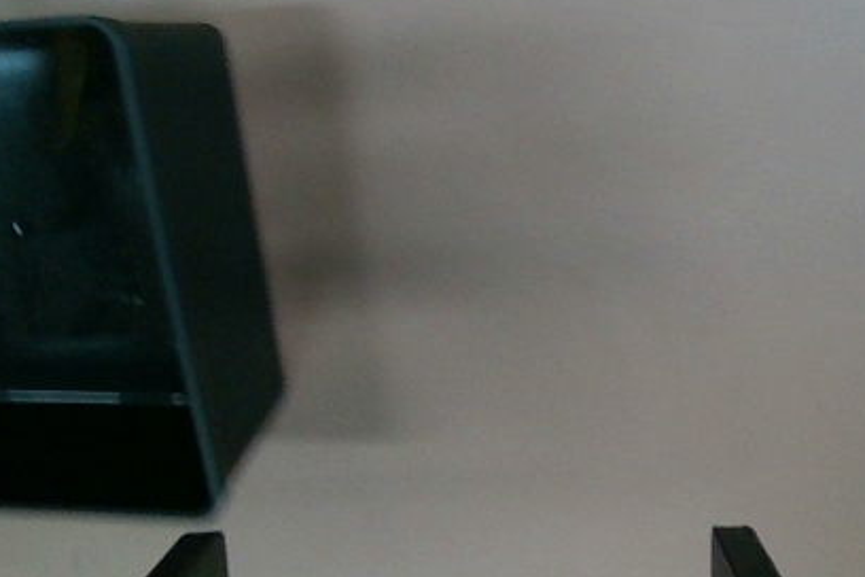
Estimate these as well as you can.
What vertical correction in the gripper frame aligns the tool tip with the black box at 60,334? Down 1.1 in.
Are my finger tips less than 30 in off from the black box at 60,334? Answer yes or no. Yes.
